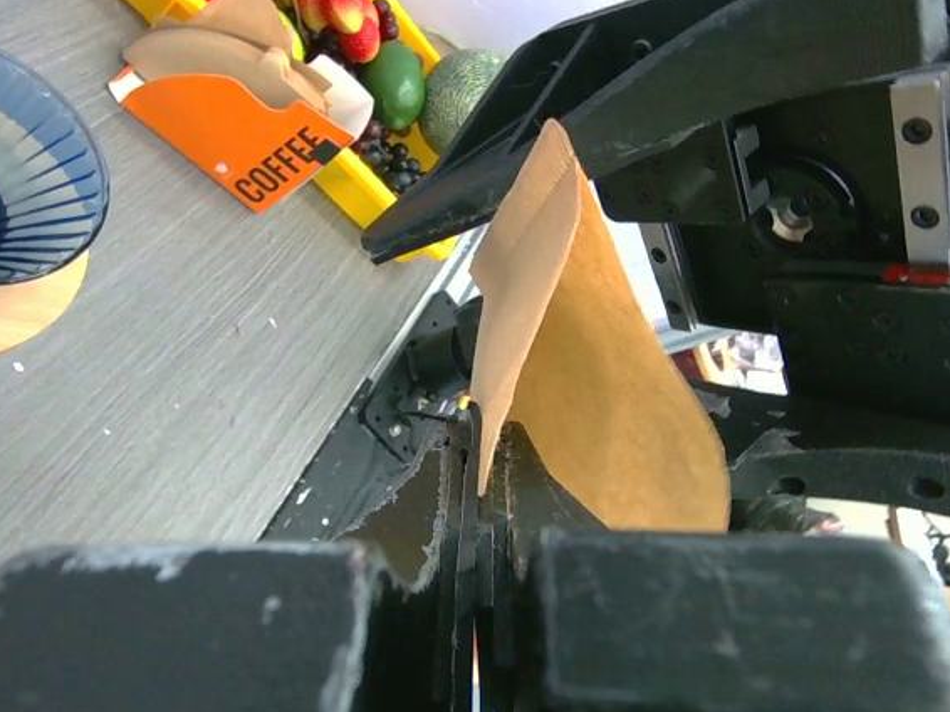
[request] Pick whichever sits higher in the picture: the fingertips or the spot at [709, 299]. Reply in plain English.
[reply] In the picture, the spot at [709, 299] appears higher than the fingertips.
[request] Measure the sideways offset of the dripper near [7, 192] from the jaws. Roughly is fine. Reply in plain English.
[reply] Approximately 0.20 m to the left.
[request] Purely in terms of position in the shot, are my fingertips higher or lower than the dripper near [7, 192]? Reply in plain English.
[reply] In the shot, the fingertips appear lower than the dripper near [7, 192].
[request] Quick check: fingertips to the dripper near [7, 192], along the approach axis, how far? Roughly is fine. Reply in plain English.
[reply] I'd say 0.14 m.
